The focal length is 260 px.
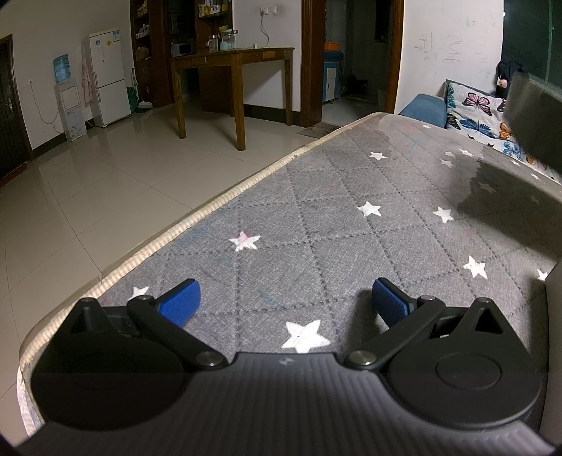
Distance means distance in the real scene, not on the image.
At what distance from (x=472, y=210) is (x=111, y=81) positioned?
13.337 feet

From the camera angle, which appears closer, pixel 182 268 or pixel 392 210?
pixel 182 268

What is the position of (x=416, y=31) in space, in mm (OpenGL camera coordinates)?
(961, 1428, -1402)

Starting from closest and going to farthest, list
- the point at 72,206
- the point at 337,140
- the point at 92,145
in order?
the point at 337,140 → the point at 72,206 → the point at 92,145

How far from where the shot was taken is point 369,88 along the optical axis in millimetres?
3335

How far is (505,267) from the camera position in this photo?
0.171 m

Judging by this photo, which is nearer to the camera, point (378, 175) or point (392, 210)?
point (392, 210)

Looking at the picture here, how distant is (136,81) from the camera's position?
128.68 inches

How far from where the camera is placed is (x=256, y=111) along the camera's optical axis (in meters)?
2.658

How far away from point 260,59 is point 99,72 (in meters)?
2.514

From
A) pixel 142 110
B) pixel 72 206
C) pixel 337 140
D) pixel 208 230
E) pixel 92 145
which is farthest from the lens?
pixel 142 110

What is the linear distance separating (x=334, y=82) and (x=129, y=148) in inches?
96.47

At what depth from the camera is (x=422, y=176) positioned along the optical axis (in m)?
0.290

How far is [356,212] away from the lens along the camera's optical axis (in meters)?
0.234

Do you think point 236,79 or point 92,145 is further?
point 92,145

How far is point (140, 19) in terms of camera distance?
2.662 meters

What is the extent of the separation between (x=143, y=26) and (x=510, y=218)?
4.635m

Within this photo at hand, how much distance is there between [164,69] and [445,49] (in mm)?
3648

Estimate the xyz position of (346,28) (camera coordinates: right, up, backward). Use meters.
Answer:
(0.922, 3.041, -3.235)

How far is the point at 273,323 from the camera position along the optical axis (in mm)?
151

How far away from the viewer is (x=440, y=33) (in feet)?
4.280

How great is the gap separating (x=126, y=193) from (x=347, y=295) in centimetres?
179.1

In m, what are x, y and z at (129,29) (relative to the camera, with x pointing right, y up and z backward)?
(-2.451, 2.995, -2.677)
